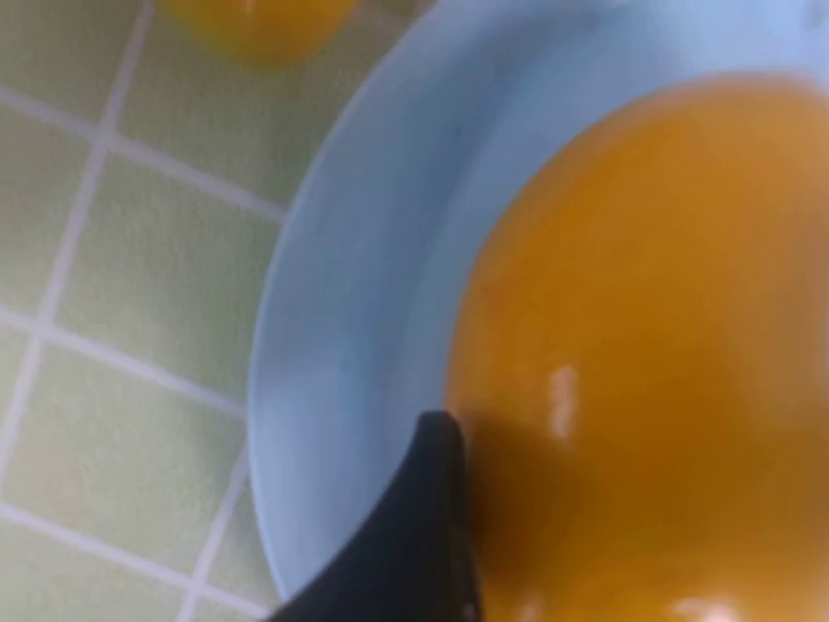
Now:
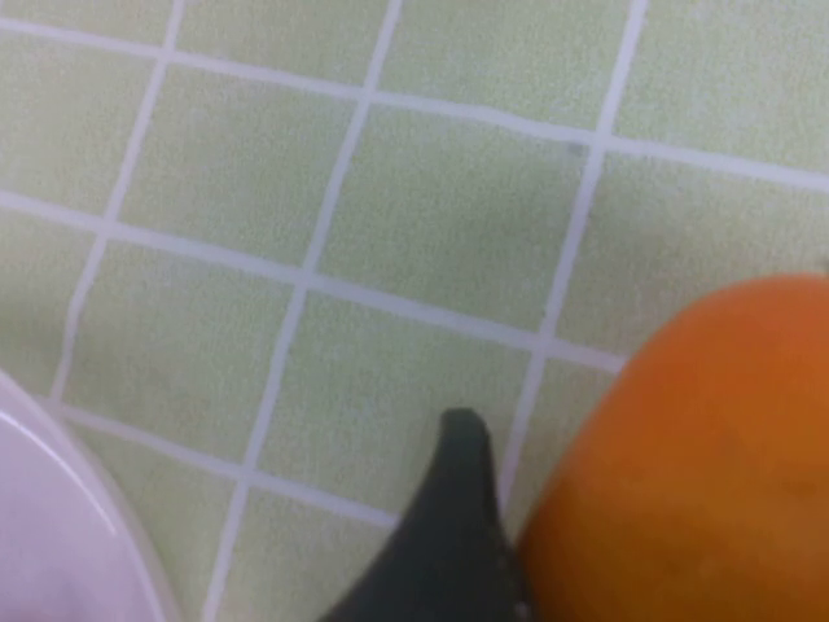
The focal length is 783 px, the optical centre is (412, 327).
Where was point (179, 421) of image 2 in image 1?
out of view
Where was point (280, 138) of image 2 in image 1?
out of view
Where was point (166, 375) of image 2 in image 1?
out of view
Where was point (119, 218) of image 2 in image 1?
out of view
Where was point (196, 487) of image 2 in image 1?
out of view
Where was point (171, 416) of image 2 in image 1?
out of view
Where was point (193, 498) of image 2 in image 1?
out of view
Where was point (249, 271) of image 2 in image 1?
out of view
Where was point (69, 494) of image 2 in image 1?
out of view
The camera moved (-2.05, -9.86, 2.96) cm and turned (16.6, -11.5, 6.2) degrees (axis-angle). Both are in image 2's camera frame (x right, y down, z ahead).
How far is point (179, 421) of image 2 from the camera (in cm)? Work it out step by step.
Match in image 1: out of view, so can't triangulate
Depth ≈ 18.2 cm
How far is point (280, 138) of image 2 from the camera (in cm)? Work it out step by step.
Match in image 1: out of view, so can't triangulate
Depth ≈ 18.9 cm
